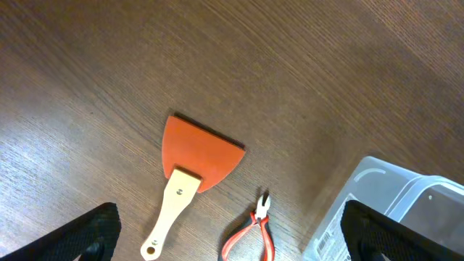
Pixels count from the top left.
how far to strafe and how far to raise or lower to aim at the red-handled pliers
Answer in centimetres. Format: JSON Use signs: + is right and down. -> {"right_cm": 3.3, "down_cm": 15.7}
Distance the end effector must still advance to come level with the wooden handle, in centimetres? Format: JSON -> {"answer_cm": 14.8}
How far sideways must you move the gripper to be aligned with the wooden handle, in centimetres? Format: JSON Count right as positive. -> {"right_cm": -5.8}
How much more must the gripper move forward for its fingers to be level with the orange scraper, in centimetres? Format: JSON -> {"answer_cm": 16.4}
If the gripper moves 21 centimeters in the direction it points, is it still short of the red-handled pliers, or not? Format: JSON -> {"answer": false}
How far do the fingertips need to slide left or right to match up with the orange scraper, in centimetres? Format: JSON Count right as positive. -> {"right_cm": -3.6}
